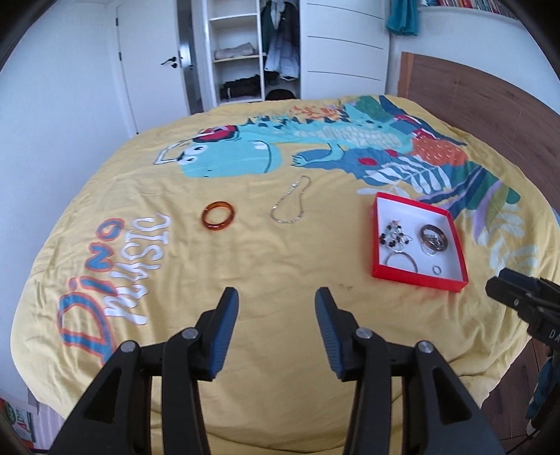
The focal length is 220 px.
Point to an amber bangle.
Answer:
(217, 215)

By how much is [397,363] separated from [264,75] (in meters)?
1.79

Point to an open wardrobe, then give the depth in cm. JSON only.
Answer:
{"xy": [245, 52], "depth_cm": 123.2}

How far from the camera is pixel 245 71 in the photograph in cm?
149.6

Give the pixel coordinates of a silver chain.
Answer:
(290, 205)

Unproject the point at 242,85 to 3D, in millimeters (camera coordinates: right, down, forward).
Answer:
(-293, -1139, 1442)

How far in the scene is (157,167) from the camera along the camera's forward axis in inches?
25.67

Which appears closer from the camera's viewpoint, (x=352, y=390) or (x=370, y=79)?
(x=352, y=390)

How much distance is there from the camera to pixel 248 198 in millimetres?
497

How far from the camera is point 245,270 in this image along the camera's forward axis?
1.190 feet

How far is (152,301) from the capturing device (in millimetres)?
306

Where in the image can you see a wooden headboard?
[491,94]

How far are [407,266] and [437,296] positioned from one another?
84 millimetres

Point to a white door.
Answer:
[150, 63]

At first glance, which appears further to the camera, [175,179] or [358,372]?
[175,179]

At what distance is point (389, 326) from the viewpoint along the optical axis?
0.28 meters

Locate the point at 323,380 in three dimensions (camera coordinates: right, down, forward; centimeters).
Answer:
(5.9, 20.0, 22.9)

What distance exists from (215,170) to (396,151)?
0.63 meters

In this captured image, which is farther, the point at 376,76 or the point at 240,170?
the point at 376,76

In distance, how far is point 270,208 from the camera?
18.68 inches

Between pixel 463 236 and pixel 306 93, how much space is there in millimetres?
1493

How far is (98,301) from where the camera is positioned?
287 millimetres
